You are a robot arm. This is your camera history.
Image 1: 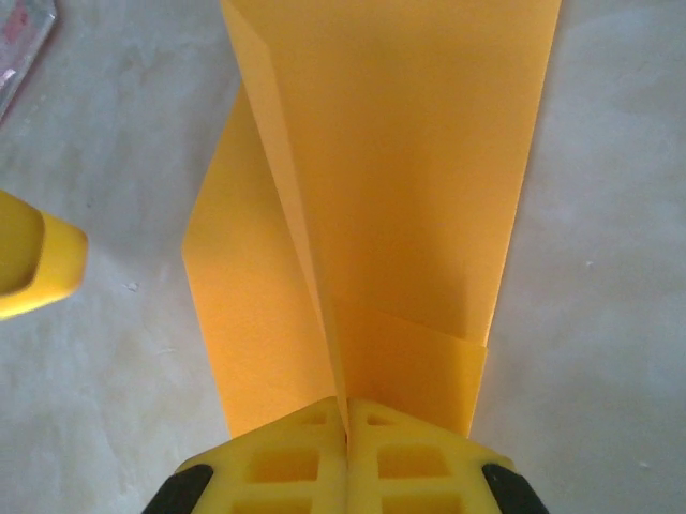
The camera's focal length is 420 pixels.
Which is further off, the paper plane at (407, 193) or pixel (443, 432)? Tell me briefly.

The paper plane at (407, 193) is deeper.

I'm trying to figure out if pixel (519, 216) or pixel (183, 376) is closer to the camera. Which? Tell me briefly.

Pixel (519, 216) sits closer.

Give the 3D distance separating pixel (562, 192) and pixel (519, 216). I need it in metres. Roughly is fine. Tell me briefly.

~0.01 meters

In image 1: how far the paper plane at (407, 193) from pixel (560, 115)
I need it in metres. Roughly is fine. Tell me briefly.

They're about 0.04 meters apart.

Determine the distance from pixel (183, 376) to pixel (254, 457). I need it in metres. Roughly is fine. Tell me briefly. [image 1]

Close to 0.07 meters.

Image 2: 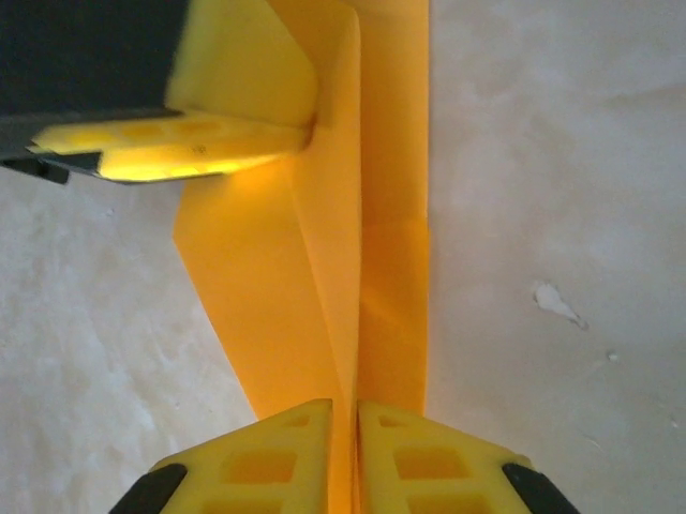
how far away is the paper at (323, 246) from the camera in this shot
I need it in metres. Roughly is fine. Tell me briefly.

Estimated at 0.12 meters.

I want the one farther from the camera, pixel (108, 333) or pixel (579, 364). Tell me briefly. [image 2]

It would be pixel (108, 333).

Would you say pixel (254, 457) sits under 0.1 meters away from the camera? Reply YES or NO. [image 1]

YES

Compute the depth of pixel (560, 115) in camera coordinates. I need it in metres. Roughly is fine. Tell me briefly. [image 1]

Looks like 0.09 meters.

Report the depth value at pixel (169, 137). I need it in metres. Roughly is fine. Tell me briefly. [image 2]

That's 0.10 meters.

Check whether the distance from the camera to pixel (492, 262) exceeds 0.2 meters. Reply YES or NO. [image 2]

NO

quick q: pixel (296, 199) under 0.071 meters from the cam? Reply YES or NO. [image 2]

NO

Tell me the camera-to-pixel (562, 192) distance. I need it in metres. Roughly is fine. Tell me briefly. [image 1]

The camera is 0.08 meters from pixel (562, 192).

